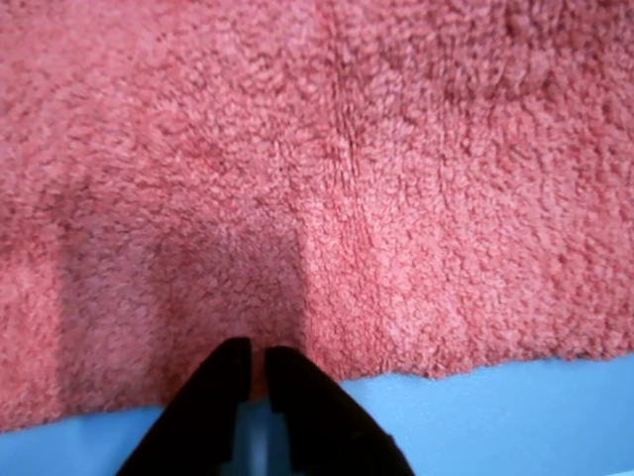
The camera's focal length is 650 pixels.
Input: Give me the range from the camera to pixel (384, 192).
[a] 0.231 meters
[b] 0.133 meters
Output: [b]
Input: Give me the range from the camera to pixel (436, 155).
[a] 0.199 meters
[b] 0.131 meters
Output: [b]
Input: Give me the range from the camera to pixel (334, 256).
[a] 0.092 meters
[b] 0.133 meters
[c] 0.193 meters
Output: [b]
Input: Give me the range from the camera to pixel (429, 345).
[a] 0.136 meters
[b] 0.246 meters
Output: [a]
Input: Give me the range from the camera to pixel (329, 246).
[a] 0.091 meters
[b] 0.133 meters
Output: [b]
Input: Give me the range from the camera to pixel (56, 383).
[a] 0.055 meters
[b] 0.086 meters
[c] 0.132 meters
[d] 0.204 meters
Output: [c]
